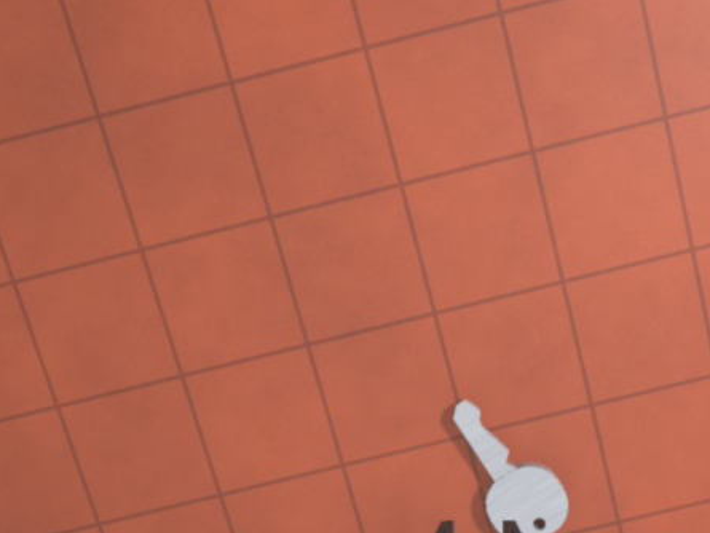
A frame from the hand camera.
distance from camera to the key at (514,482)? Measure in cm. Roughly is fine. About 20 cm
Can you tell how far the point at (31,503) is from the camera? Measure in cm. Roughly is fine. About 23 cm
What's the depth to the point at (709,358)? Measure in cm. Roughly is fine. About 19 cm
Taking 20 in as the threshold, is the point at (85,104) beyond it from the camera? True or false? False
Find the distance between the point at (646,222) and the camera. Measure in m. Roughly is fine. About 0.19 m
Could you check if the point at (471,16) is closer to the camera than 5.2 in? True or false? False
